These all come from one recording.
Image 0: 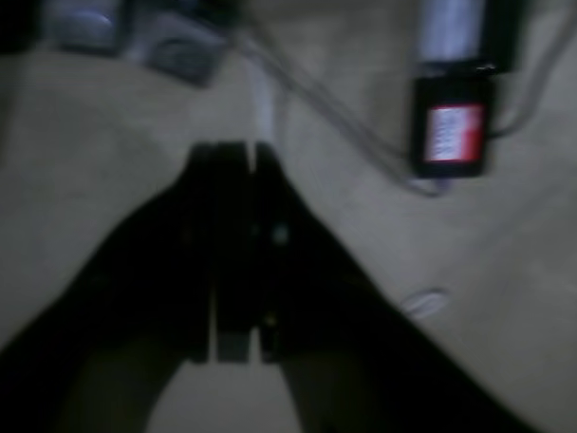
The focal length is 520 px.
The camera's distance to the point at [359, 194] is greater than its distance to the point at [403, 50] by 11.5 centimetres.
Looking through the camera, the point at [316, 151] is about 76.5 centimetres away.
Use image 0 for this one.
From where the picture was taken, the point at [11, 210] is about 79.4 centimetres away.
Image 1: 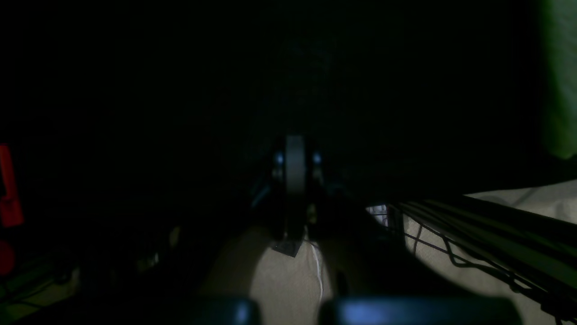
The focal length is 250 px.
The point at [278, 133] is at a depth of 16.3 centimetres.
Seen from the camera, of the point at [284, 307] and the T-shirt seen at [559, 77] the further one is the point at [284, 307].
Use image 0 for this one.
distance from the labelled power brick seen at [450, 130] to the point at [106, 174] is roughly 49.4 centimetres
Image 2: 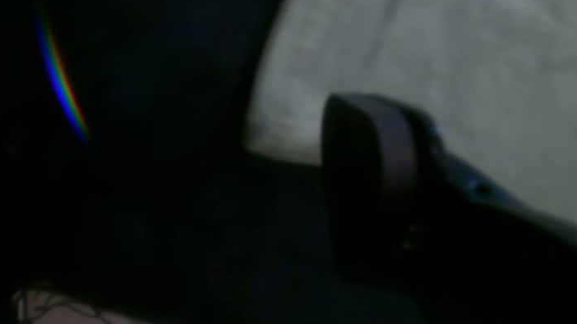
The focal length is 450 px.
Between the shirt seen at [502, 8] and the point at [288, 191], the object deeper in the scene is the shirt seen at [502, 8].
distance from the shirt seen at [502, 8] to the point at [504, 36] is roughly 1.2 centimetres
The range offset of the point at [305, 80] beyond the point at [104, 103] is 3.2 centimetres.
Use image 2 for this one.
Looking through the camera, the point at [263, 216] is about 14.2 centimetres away.
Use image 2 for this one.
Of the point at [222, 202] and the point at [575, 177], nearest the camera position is the point at [222, 202].
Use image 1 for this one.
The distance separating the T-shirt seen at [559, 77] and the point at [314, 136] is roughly 16.1 centimetres.
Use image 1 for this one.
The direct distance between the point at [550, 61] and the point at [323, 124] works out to 15.1 centimetres.
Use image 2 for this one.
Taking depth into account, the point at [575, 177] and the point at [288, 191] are 14.3 centimetres apart.
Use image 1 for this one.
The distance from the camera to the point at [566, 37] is 14.9 centimetres.
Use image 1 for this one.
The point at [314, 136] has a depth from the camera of 16.4 centimetres.
